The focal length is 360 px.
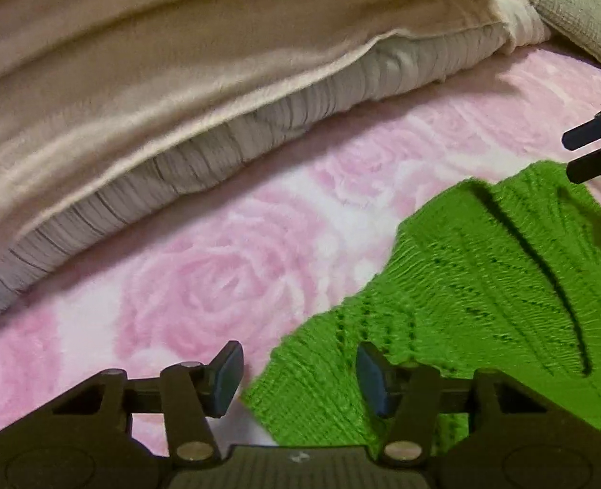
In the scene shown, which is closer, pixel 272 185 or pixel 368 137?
pixel 272 185

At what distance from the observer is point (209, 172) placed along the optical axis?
204 millimetres

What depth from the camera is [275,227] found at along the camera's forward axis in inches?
7.69

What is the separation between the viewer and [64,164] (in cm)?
14.3

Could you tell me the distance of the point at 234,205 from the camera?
0.204m

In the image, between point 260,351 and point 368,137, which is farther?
point 368,137

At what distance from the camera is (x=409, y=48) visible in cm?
24.4

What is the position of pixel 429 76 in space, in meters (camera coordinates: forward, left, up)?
(0.283, -0.118, 0.155)

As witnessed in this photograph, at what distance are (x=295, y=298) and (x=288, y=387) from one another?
0.046 metres

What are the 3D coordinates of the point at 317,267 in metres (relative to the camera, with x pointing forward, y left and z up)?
(0.181, -0.009, -0.012)

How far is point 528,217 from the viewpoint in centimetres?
18.8

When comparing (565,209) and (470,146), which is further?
(470,146)

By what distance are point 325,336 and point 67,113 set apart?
6.37 inches

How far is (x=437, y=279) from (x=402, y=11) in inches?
8.01

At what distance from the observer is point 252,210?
0.664 ft

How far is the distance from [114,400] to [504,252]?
197mm

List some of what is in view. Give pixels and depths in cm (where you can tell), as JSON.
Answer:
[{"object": "pink rose bedspread", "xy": [214, 270], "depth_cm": 17.9}, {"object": "bright green knitted garment", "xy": [500, 284], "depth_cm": 16.8}, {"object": "grey-green cushion", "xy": [586, 2]}, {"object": "grey striped pillow", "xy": [214, 160], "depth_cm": 20.1}]

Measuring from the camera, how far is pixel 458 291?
16.8 centimetres
